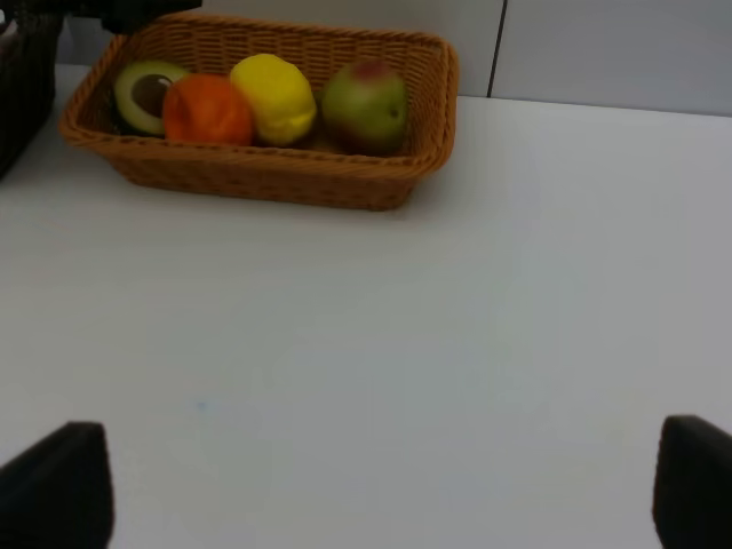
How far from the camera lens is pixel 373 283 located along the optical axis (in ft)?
1.574

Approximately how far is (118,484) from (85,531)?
28.5 cm

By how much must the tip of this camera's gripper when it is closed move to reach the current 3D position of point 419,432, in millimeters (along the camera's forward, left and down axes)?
(276, -27, 58)

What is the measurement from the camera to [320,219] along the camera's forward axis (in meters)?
0.527

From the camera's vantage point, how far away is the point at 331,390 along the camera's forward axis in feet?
1.364

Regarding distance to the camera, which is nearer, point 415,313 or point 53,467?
point 53,467

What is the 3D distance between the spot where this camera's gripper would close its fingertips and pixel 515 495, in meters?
0.275

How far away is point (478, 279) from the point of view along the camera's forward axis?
48.3 centimetres

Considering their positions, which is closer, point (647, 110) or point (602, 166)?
point (602, 166)

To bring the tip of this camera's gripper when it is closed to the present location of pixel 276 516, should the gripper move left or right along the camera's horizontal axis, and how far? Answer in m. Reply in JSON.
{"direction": "left", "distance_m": 0.050}

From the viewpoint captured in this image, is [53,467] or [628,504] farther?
[628,504]

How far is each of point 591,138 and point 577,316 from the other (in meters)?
0.214

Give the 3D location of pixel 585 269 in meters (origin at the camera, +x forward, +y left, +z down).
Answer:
(0.492, -0.157, -0.007)

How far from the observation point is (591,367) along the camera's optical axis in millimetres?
431

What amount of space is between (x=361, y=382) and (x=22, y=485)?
33.2cm

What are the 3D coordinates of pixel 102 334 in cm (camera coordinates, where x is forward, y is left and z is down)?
(44.4, 16.7, 3.6)

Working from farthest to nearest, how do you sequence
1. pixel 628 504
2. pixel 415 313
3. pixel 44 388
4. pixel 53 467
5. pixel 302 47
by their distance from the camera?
pixel 302 47
pixel 415 313
pixel 44 388
pixel 628 504
pixel 53 467

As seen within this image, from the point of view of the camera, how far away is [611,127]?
2.029 feet

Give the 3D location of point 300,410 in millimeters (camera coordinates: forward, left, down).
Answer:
(406, 37, 77)

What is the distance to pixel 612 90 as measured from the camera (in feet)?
2.069

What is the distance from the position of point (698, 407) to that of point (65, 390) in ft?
1.229

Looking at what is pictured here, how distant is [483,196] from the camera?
54.9 cm

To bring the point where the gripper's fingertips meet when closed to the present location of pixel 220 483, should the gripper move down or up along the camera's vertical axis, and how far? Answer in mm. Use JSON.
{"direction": "down", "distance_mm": 79}

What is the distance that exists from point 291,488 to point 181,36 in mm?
431

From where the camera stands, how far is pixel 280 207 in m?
0.535

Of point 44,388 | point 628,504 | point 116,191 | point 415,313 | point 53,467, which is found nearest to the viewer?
point 53,467

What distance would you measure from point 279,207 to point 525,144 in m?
0.223
